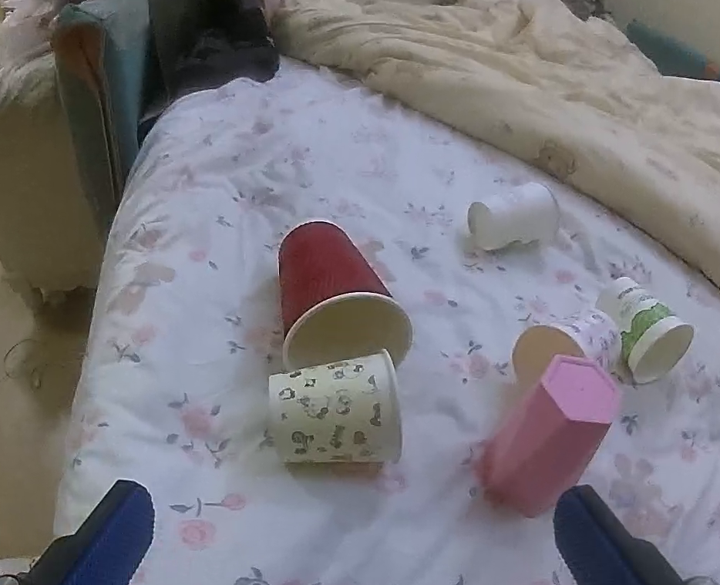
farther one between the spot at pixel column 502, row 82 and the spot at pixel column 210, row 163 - The spot at pixel column 502, row 82.
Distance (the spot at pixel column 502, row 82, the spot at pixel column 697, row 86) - 54.4 centimetres.
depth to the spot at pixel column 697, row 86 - 77.5 centimetres.
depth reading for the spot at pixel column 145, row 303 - 33.9 centimetres.
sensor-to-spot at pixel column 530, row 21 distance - 106.5 centimetres.
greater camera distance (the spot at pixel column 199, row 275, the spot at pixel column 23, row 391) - The spot at pixel column 23, row 391.
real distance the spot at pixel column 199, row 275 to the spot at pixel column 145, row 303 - 5.5 centimetres.
